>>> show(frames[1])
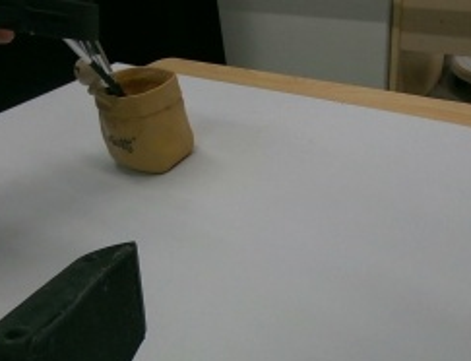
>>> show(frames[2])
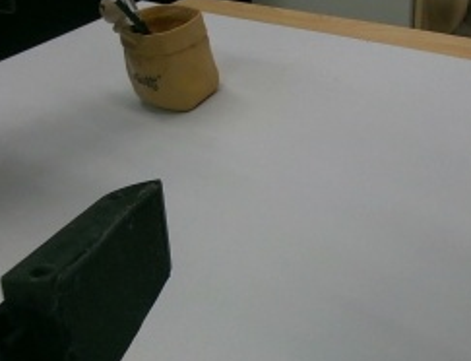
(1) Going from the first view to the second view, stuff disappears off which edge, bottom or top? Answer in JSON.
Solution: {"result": "top"}
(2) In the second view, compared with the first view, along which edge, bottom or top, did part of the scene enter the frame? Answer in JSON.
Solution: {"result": "bottom"}
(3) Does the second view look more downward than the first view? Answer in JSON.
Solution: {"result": "yes"}
